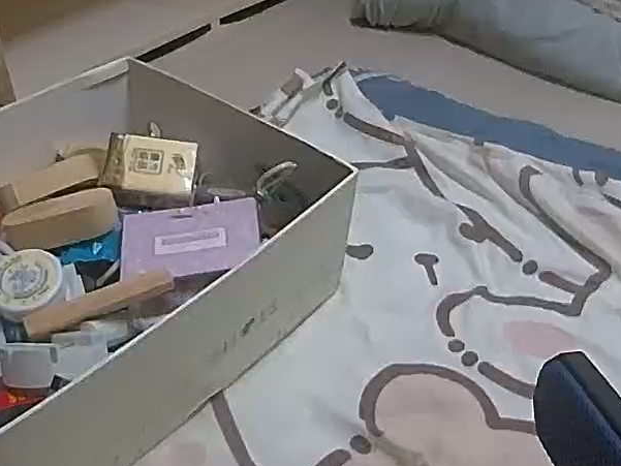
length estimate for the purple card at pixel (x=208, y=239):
93 mm
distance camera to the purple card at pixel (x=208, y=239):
423 mm
